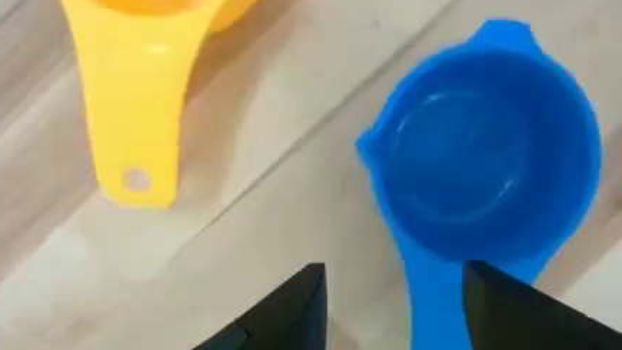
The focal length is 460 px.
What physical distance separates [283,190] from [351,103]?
1.91 inches

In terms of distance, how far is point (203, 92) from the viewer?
0.207m

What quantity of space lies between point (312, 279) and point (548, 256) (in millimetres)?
109

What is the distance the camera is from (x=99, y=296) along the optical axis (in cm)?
21.4

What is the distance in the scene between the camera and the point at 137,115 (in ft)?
0.552

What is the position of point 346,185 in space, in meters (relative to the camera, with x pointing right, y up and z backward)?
(0.016, -0.005, -0.206)

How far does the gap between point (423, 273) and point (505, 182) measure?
0.068 metres

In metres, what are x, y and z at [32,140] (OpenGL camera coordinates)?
(-0.120, 0.014, -0.212)

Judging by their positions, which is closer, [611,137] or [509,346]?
[509,346]

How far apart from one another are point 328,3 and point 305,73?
31mm

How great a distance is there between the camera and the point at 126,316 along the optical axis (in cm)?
21.4

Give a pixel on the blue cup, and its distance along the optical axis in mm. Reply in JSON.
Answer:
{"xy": [488, 155], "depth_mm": 199}

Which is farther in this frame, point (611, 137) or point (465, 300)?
point (611, 137)

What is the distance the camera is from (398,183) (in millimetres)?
202

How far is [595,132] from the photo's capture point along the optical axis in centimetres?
15.3

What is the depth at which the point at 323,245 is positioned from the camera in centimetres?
20.8

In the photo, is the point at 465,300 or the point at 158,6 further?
the point at 158,6

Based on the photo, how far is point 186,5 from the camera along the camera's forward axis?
0.657ft
